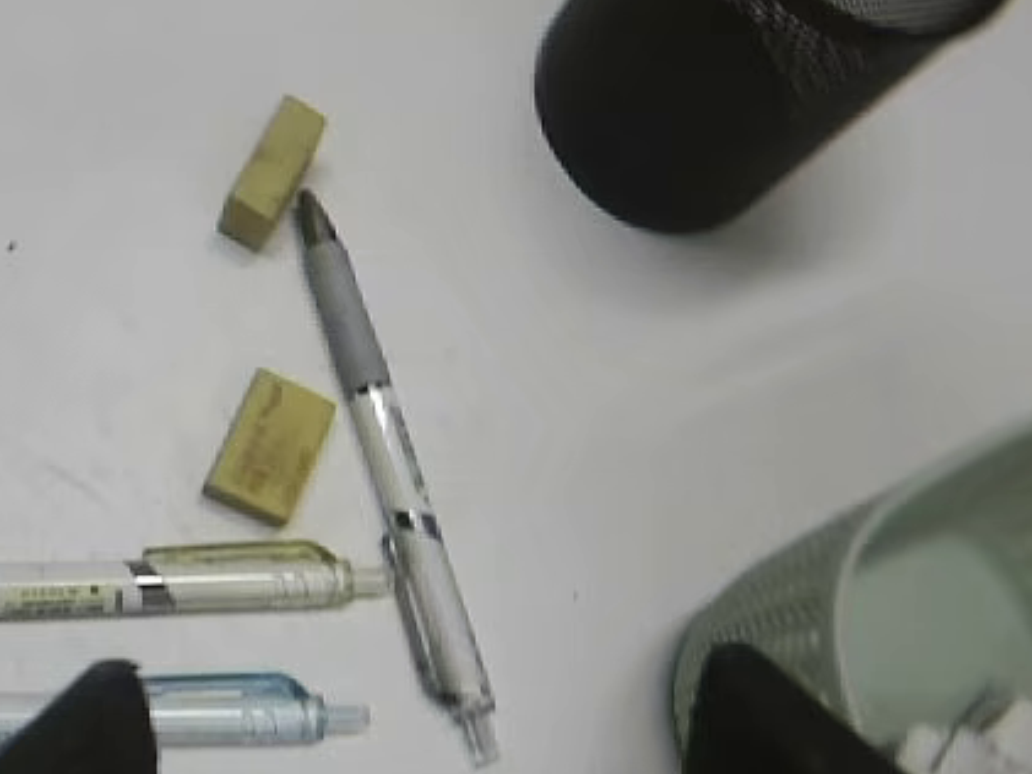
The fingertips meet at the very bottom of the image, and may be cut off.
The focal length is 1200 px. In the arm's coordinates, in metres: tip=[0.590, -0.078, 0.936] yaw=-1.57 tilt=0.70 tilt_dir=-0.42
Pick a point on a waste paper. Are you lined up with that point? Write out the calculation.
Waste paper: pixel (989, 750)
Spot straight below the gripper: (183, 748)
Error right in the image: about 0.201 m
Error up in the image: about -0.003 m
Image right, in the arm's axes = (cos(yaw), sin(yaw)) = (cos(-1.57), sin(-1.57)) = (0.001, -1.000)
Image up, in the arm's axes = (-sin(yaw), cos(yaw)) = (1.000, 0.001)
Move = error right * image right + error up * image up = 0.201 * (0.001, -1.000) + (-0.003) * (1.000, 0.001) = (-0.003, -0.201) m
Goal = tip + move = (0.590, -0.078) + (-0.003, -0.201) = (0.587, -0.279) m
Distance to move = sqrt((-0.003)^2 + (-0.201)^2) = 0.201 m
Lined up (within 0.02 m)? 0.201 >= 0.02, so no
